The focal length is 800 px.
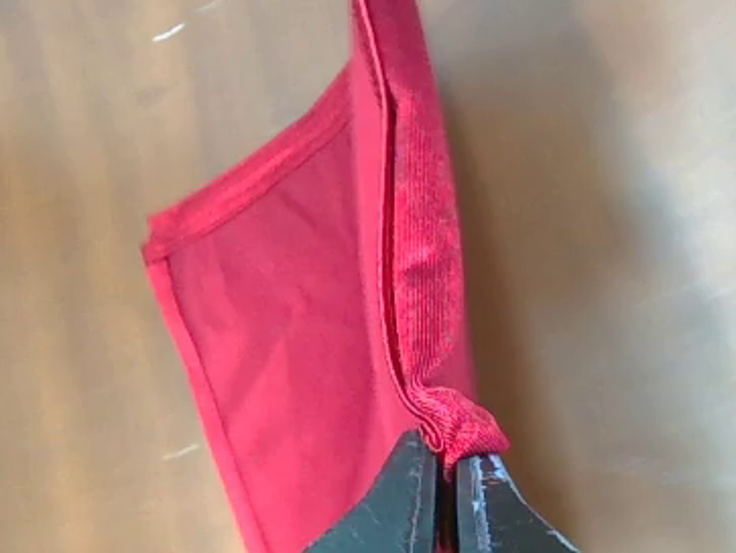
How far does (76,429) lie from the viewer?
0.371 metres

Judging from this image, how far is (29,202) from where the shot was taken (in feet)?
1.371

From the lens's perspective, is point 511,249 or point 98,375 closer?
point 511,249

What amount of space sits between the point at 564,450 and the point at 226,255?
165 mm

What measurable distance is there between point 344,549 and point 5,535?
33.7 cm

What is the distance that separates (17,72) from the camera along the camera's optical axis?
1.460ft

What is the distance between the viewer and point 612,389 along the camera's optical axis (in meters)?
0.282

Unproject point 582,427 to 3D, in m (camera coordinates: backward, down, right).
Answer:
(-0.283, 0.055, 0.078)

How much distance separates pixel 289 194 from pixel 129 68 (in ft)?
0.423

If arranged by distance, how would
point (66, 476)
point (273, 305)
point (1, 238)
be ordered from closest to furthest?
point (273, 305) < point (66, 476) < point (1, 238)

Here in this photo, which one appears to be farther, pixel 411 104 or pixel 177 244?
pixel 177 244

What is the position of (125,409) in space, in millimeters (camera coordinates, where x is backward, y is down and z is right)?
(-363, 59, -107)

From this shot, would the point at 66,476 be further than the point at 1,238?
No

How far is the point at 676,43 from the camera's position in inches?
12.16

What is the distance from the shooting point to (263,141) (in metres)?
0.372

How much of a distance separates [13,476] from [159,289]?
0.366 feet

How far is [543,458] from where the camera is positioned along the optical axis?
28.5cm

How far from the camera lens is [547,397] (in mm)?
291

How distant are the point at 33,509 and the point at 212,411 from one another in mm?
104

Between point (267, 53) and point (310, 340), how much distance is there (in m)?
0.145

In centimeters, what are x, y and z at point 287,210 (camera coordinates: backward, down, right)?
(-34.2, -2.7, -3.3)

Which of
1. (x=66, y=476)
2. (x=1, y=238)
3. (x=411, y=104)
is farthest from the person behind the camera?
(x=1, y=238)

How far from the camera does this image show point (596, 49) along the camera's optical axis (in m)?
0.321
